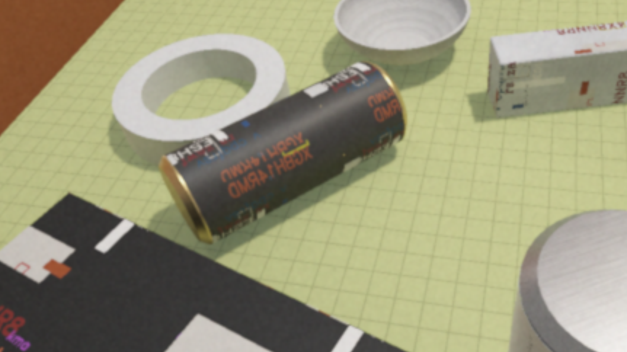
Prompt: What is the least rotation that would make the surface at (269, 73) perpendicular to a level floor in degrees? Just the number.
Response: 90

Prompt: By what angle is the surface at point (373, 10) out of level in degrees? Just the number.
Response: 47

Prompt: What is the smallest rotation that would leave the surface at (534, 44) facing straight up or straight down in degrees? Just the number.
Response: 0

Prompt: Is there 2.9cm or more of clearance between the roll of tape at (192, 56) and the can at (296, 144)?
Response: No

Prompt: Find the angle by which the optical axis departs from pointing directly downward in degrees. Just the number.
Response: 46

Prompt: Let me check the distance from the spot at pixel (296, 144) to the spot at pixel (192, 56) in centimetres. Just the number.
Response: 15.5

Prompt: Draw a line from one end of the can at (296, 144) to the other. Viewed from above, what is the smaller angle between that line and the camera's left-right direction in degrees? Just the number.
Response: 31

